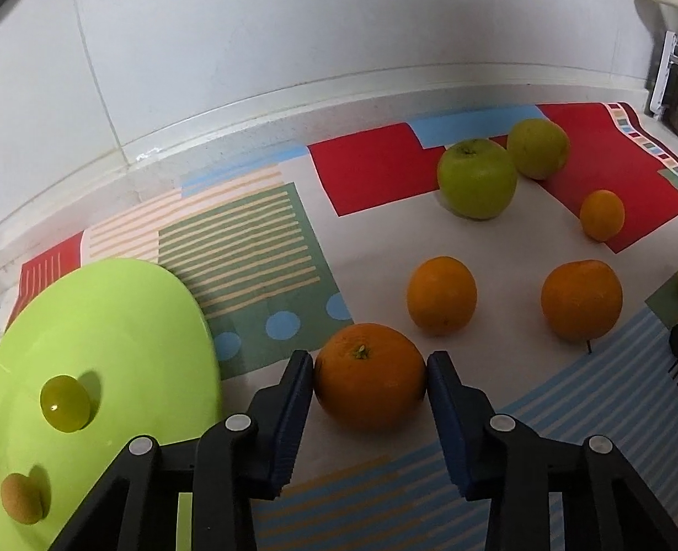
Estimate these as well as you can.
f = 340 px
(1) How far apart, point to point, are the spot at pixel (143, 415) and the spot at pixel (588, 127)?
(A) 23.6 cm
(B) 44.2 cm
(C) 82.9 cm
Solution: B
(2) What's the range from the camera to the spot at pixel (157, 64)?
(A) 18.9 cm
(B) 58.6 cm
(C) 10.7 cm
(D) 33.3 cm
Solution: A
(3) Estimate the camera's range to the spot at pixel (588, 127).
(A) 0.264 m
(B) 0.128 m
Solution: A
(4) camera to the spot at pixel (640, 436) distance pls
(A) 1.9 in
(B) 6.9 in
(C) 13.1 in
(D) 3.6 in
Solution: D
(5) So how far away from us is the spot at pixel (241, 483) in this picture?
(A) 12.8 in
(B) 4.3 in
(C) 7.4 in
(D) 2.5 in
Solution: D
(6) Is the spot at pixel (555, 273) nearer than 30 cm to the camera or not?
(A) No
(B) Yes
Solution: B
